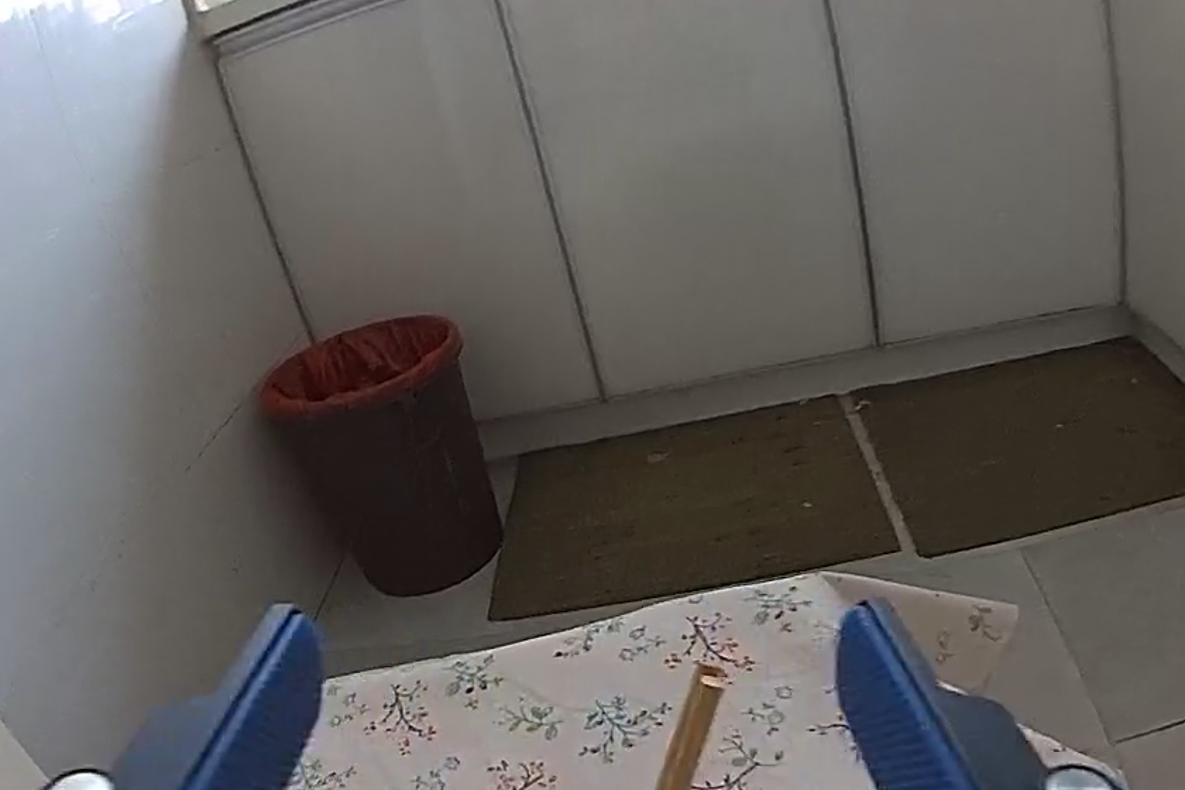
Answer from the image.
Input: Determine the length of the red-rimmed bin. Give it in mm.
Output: 362 millimetres
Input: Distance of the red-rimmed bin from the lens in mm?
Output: 964 millimetres
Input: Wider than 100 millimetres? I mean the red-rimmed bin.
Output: yep
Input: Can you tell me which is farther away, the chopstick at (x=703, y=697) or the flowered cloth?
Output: the flowered cloth
